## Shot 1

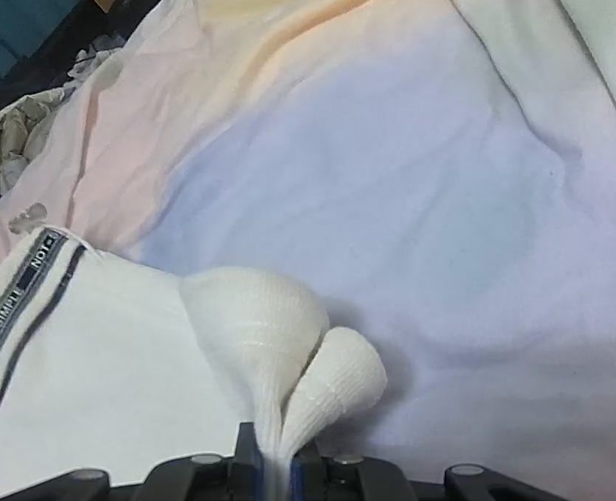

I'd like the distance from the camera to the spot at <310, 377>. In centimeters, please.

It's 12.9 cm away.

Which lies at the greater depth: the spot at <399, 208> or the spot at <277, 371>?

The spot at <399, 208>, by depth.

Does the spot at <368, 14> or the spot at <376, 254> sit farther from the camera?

the spot at <368, 14>

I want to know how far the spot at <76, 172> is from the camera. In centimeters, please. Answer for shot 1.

Estimated at 34.2 cm.

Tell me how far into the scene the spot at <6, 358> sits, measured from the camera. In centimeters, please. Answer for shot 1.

Estimated at 17.3 cm.

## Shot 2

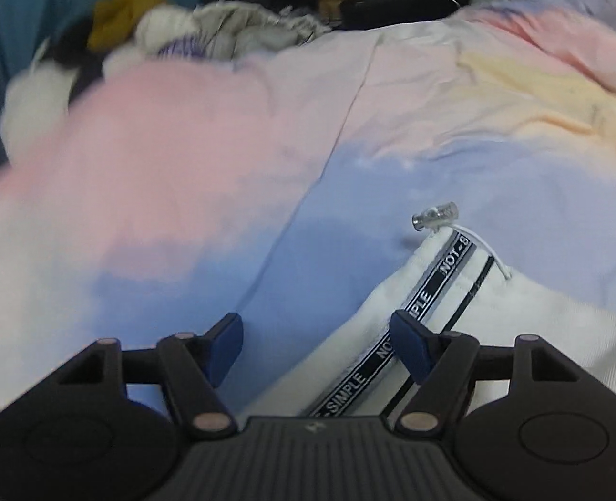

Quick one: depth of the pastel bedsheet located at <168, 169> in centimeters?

The pastel bedsheet located at <168, 169> sits about 21.7 cm away.

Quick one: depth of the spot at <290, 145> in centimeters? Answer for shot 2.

Looks like 24.0 cm.

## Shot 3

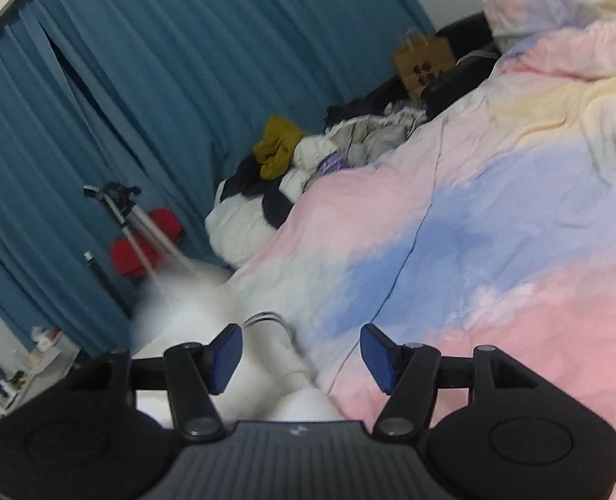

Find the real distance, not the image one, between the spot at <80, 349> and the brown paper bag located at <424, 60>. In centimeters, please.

235.5 cm

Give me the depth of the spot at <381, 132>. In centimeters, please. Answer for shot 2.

24.8 cm or so.

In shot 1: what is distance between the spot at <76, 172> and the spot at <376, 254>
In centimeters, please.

They're about 23.7 cm apart.

